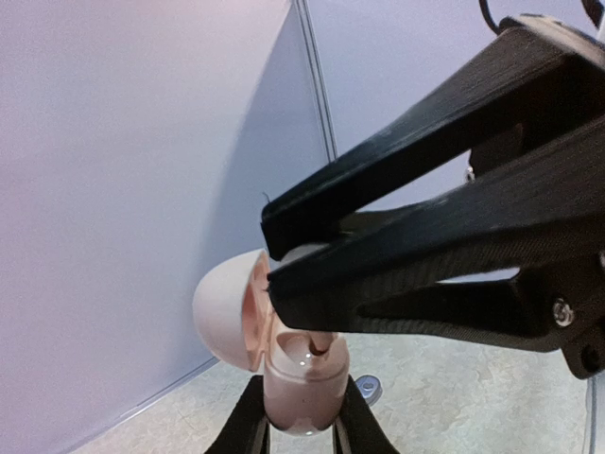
The spot at pixel (253, 433) and the spot at pixel (124, 407) differ in depth, and the closer of them is the spot at pixel (253, 433).
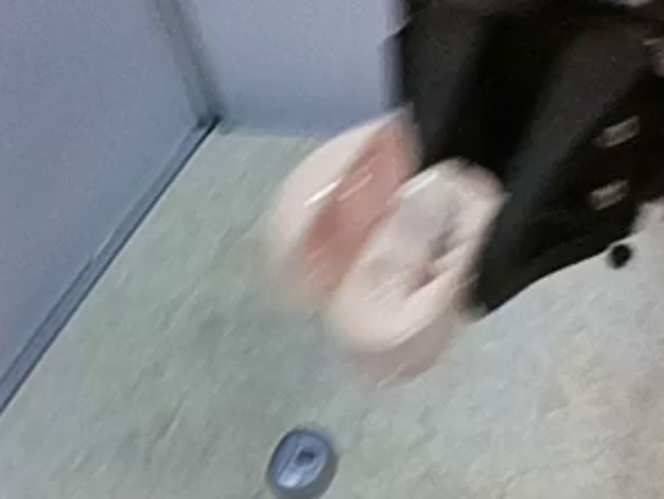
The spot at pixel (118, 68) and the spot at pixel (649, 470) differ in depth, and the closer of them is the spot at pixel (649, 470).
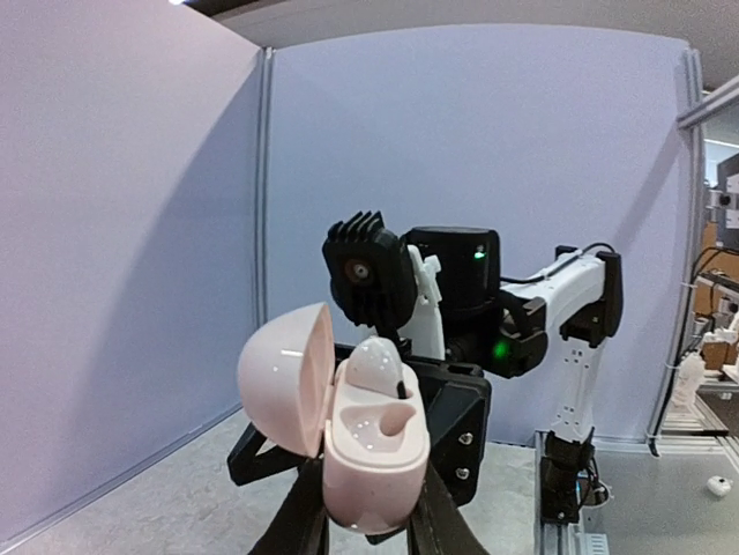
The spot at pixel (465, 254) and the spot at pixel (368, 183) differ in depth, and the closer of them is the spot at pixel (465, 254).
